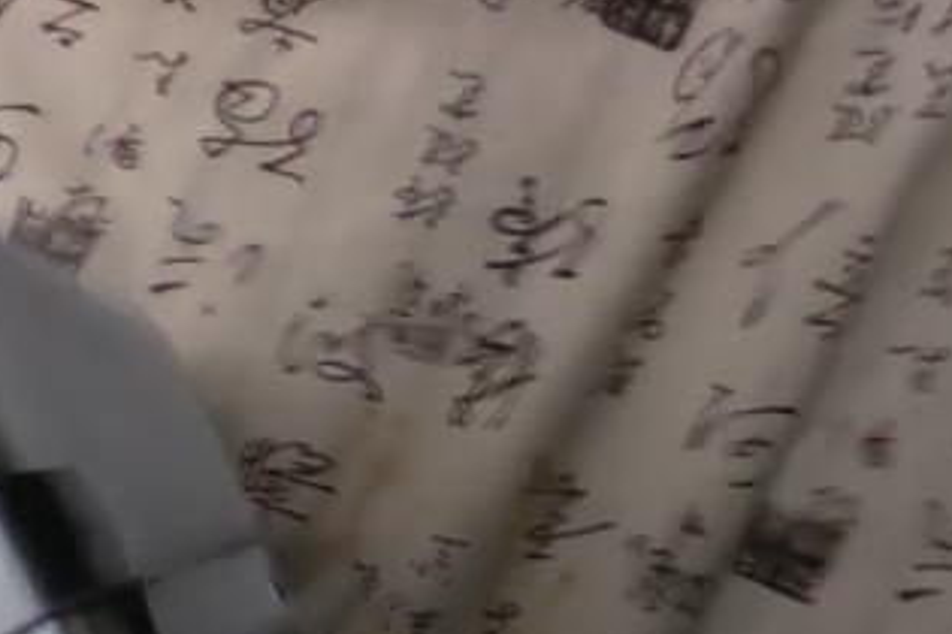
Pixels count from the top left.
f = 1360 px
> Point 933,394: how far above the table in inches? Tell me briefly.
Its height is 0.0 inches.
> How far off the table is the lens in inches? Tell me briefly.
It's 19.1 inches up.
